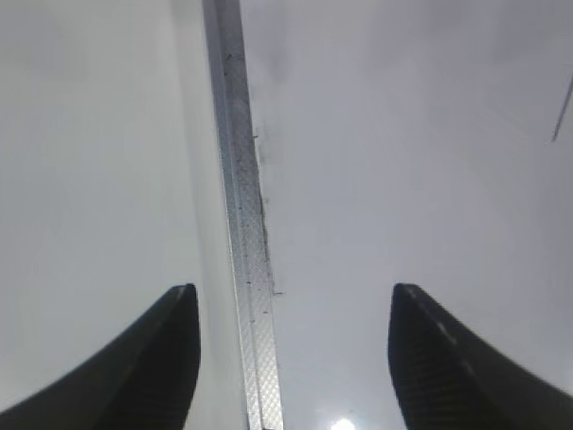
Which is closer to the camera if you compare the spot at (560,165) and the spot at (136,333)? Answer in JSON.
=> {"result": "spot at (136,333)"}
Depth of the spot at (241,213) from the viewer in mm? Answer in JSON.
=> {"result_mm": 229}
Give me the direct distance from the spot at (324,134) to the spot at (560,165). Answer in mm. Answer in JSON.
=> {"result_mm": 121}
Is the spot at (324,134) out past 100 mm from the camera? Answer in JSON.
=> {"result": true}
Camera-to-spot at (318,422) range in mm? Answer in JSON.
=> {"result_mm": 246}
